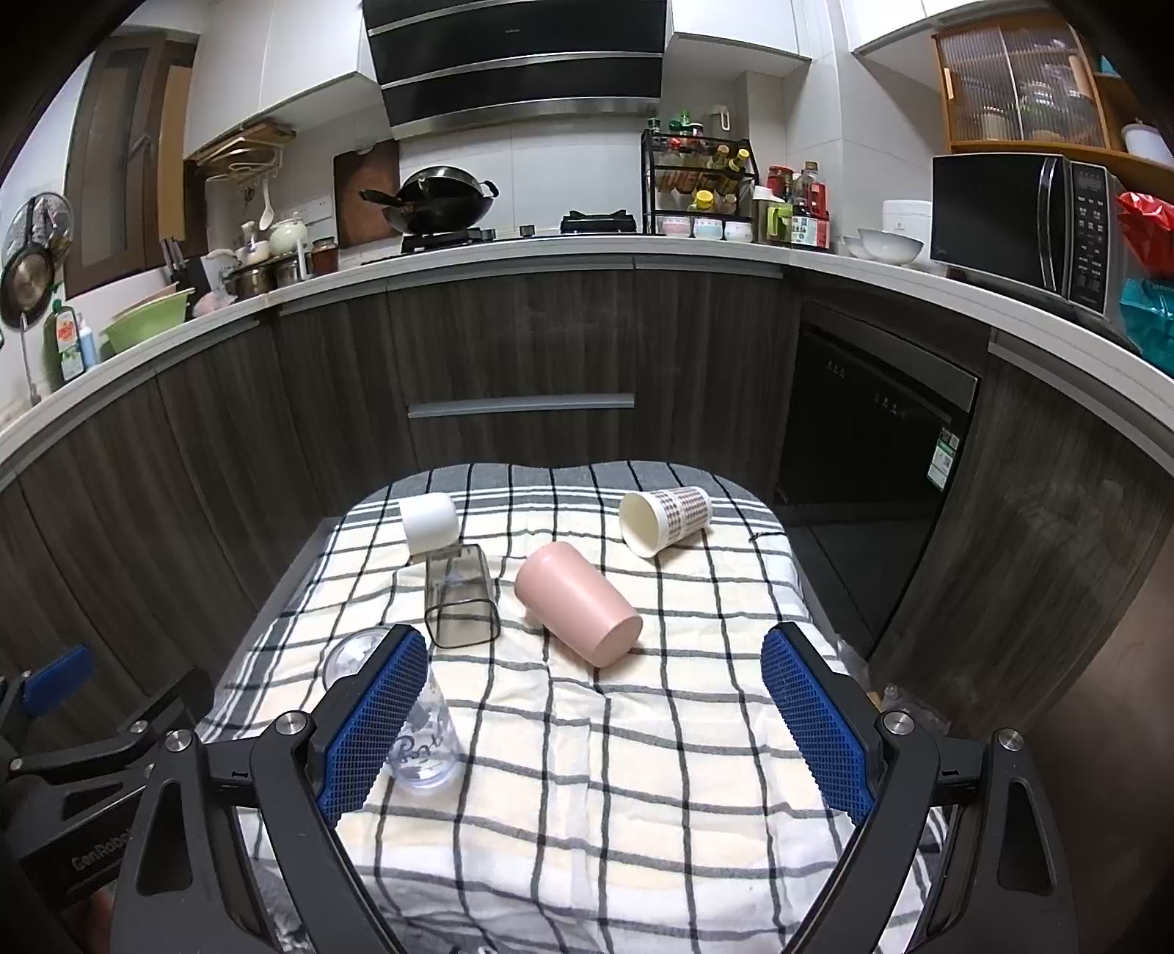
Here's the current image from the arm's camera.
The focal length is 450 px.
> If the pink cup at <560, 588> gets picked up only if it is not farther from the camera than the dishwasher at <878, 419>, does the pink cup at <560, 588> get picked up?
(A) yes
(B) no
A
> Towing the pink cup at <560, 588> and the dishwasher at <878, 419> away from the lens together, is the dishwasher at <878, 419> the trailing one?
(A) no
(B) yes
A
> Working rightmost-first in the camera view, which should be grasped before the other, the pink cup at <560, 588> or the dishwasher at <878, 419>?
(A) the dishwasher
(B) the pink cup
A
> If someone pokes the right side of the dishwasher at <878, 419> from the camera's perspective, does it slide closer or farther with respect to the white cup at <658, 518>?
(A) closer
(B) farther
A
